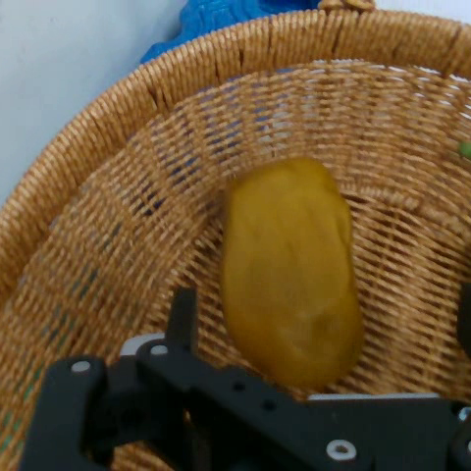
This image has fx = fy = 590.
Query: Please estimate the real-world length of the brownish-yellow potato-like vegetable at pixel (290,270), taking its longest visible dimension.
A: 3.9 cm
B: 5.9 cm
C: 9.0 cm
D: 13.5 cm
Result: C
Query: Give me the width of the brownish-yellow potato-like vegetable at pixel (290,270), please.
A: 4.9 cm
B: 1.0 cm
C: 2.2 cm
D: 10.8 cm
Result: A
